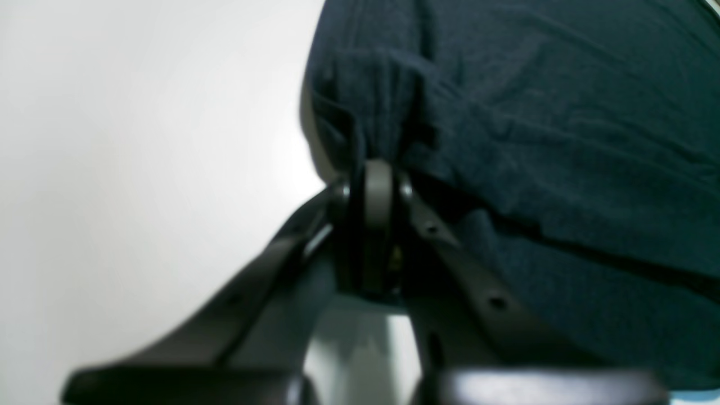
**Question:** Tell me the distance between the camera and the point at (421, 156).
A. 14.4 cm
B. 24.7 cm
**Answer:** A.

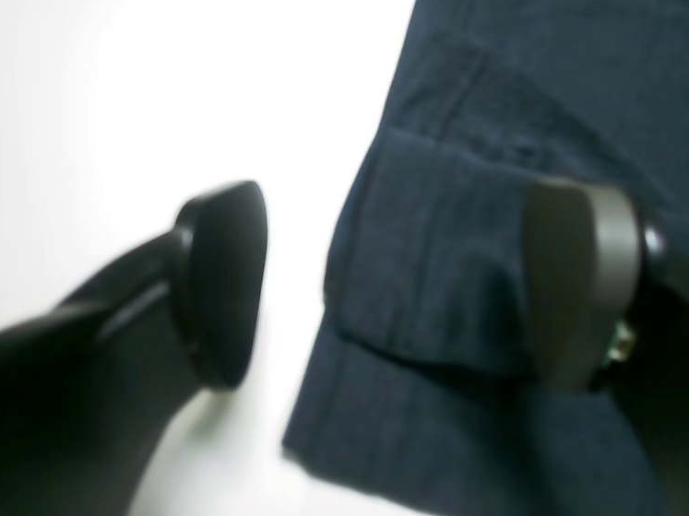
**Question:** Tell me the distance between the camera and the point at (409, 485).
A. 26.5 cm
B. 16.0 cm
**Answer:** B.

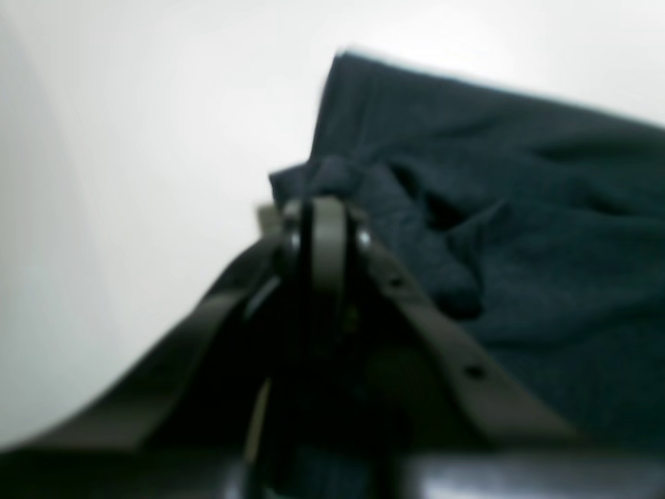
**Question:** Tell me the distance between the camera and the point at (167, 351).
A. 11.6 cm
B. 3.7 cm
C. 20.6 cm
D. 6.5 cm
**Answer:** D.

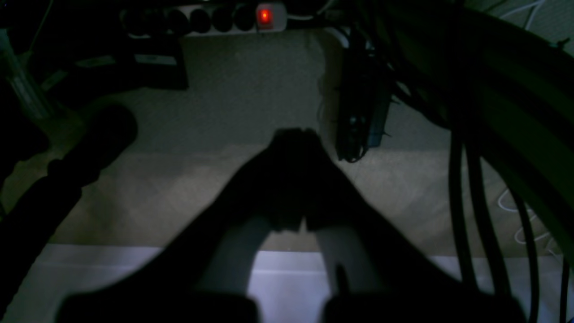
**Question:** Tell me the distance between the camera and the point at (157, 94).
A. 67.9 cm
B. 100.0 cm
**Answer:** A.

